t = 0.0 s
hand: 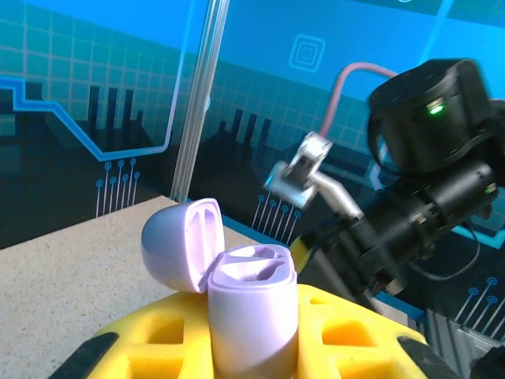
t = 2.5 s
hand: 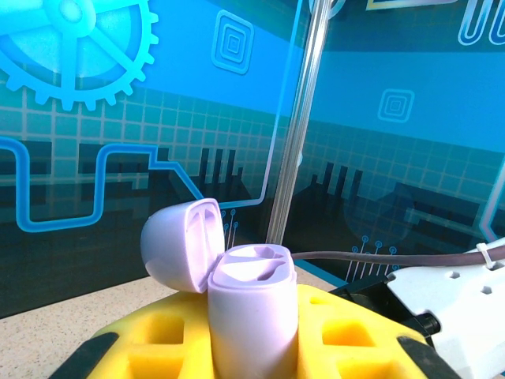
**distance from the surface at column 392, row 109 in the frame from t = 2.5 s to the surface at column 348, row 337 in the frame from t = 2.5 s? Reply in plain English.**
About 77.9 centimeters apart.

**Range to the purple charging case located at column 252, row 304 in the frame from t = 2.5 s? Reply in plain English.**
6.1 centimeters from the camera.

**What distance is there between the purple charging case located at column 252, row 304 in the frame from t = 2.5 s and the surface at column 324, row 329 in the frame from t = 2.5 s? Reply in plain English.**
They're about 1.9 centimeters apart.

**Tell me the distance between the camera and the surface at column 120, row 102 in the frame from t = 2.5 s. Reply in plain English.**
The camera is 54.6 centimeters from the surface at column 120, row 102 in the frame from t = 2.5 s.

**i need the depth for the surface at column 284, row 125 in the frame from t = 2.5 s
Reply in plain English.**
89.5 centimeters.

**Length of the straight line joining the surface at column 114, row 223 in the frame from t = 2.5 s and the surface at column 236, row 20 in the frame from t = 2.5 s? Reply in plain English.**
I get 50.3 centimeters.

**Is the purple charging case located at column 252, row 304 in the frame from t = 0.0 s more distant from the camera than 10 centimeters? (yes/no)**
No

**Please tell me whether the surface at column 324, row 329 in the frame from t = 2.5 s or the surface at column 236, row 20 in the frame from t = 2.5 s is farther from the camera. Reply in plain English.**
The surface at column 236, row 20 in the frame from t = 2.5 s, I'd say.

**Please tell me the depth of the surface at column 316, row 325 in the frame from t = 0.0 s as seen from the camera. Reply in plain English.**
Approximately 6.6 centimeters.

